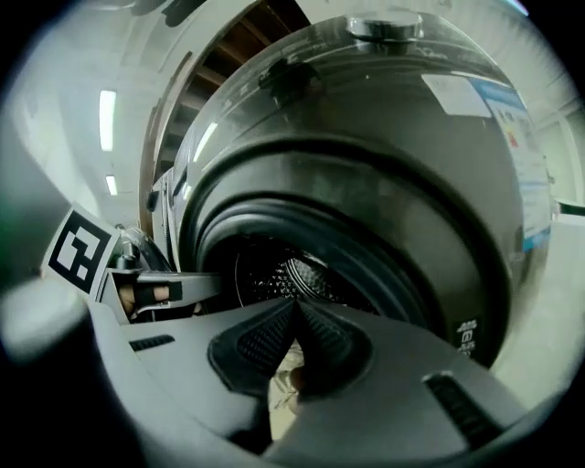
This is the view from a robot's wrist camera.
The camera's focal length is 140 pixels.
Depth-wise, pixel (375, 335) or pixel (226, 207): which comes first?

Pixel (375, 335) is in front.

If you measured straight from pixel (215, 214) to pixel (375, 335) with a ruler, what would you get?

The distance is about 0.182 metres.

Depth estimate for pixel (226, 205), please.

That's 0.142 metres.

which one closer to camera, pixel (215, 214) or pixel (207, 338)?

Looks like pixel (207, 338).

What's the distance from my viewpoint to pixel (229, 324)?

Somewhere near 0.060 metres.

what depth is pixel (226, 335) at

Close to 0.053 metres.

